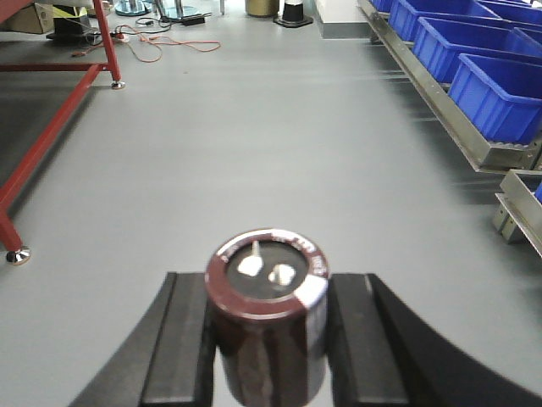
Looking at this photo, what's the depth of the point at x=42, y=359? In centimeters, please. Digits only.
120.1
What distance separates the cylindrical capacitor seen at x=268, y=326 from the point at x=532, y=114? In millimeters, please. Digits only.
1575
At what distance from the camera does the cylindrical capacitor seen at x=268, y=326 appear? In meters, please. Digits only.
0.101
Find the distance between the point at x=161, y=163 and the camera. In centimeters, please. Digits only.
196.8
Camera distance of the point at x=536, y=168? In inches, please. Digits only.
57.8
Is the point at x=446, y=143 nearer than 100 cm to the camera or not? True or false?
False.
